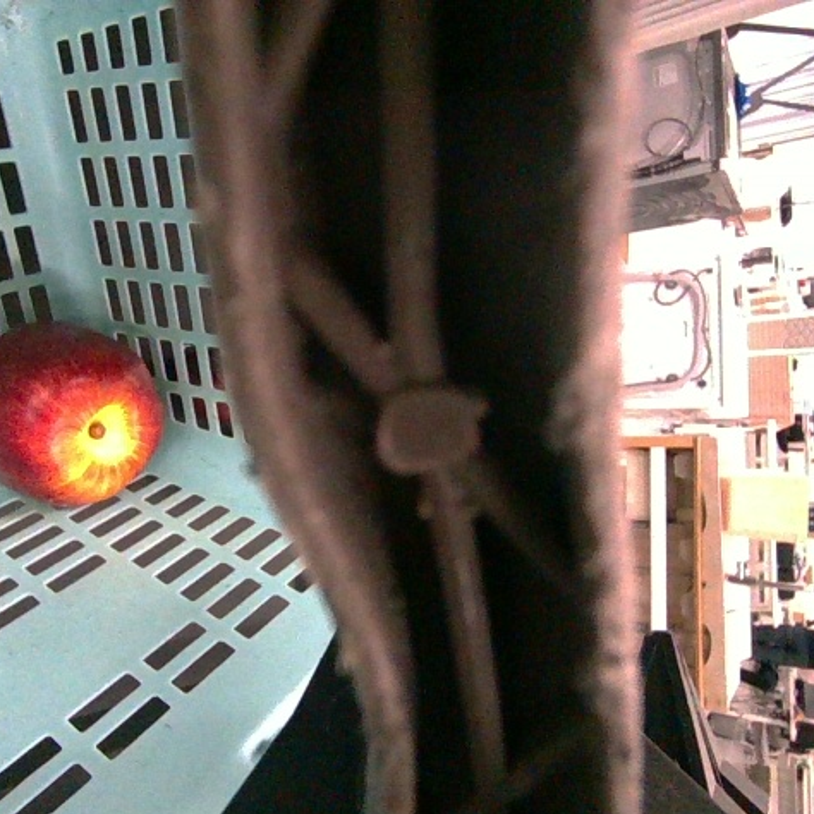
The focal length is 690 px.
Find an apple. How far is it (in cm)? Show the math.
Pixel: (59, 413)
Edges: (21, 491), (100, 333)
Size in pixels = √((100 − 21)² + (491 − 333)²) = 177 px
True size ≈ 7.4 cm
Distance from the camera = focal length × true size ÷ size in pixels = 690 × 7.4 ÷ 177 = 28.8 cm
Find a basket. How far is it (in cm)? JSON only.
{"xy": [38, 653], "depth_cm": 24.1}
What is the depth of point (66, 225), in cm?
30.8
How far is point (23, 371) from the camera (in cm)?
27.3
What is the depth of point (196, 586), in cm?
26.7
